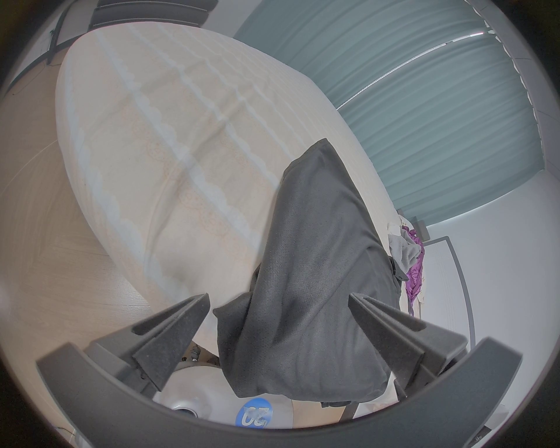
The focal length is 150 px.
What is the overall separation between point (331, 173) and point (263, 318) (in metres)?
0.288

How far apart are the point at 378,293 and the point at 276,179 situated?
0.321m

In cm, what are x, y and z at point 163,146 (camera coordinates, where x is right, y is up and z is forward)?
(-10.3, 6.9, 10.4)

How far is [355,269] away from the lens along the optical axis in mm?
244

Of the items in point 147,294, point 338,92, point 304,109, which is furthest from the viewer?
point 338,92

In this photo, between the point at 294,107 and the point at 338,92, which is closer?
the point at 294,107

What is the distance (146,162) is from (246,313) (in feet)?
0.481

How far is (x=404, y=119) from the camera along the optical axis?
0.988 metres

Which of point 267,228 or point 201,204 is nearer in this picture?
point 201,204

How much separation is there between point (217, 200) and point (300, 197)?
0.103 m

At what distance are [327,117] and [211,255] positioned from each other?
0.716 metres

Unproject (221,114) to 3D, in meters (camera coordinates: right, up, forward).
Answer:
(-0.075, 0.140, 0.160)

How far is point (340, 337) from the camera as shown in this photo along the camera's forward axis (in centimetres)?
16.8

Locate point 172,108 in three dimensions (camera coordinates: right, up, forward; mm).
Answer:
(-116, 125, 116)

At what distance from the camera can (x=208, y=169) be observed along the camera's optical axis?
0.425ft

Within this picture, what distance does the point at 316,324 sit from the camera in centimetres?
14.8

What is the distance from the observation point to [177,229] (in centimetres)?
10.0

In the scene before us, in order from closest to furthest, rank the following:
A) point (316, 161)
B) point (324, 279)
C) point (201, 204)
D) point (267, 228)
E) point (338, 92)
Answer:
point (201, 204) → point (267, 228) → point (324, 279) → point (316, 161) → point (338, 92)

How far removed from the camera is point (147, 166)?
0.093 meters

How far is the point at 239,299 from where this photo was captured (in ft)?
0.360

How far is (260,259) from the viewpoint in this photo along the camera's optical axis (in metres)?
0.137

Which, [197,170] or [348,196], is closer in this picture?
[197,170]

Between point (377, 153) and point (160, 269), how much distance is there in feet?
5.987
